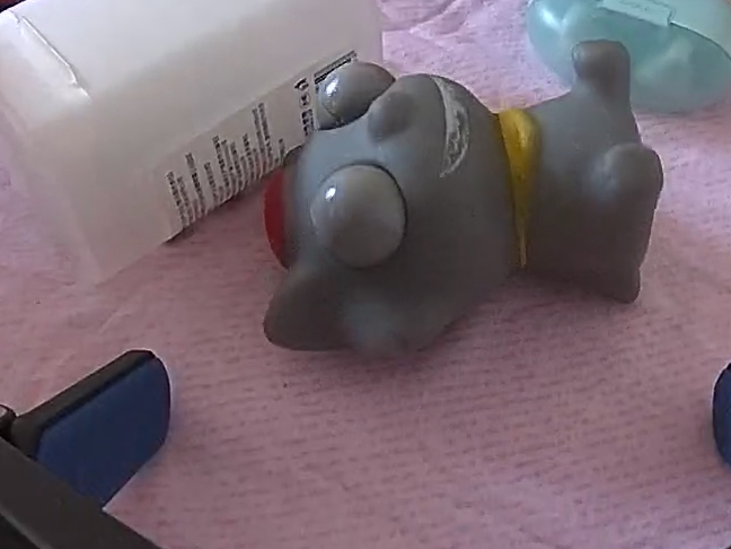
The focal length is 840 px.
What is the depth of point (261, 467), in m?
0.140
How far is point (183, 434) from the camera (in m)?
0.144
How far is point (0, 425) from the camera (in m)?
0.090
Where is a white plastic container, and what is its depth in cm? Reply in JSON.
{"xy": [148, 86], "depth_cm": 15.5}
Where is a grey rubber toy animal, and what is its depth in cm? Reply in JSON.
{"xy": [417, 198], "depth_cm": 13.8}
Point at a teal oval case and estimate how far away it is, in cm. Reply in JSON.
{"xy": [687, 41], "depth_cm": 19.9}
